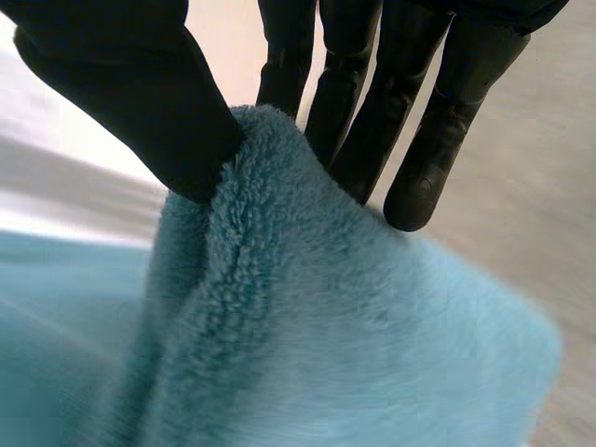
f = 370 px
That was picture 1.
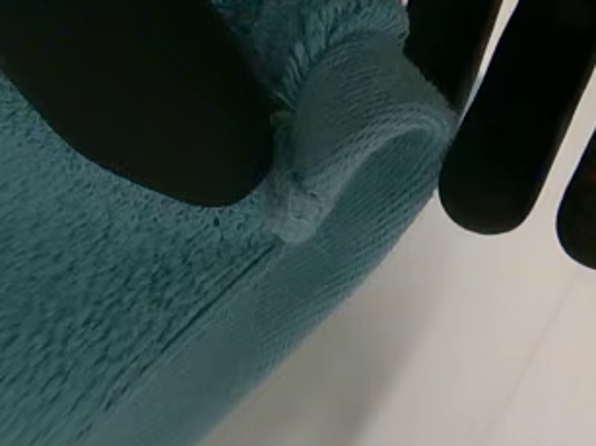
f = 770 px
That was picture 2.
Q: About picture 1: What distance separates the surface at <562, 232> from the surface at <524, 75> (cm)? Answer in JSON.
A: {"value_cm": 25.9}
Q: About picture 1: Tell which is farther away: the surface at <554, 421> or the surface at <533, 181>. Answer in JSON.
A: {"value": "surface at <533, 181>"}
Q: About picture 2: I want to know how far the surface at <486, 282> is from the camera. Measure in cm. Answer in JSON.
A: {"value_cm": 28.2}
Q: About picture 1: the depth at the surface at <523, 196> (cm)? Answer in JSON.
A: {"value_cm": 57.6}
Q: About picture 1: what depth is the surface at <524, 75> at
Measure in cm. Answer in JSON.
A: {"value_cm": 58.7}
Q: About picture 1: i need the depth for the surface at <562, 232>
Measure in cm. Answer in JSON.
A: {"value_cm": 54.0}
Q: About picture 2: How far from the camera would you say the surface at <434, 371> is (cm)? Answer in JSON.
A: {"value_cm": 24.8}
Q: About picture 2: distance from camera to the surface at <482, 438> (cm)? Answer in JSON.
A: {"value_cm": 24.8}
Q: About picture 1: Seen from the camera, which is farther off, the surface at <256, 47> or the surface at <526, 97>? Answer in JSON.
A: {"value": "surface at <256, 47>"}
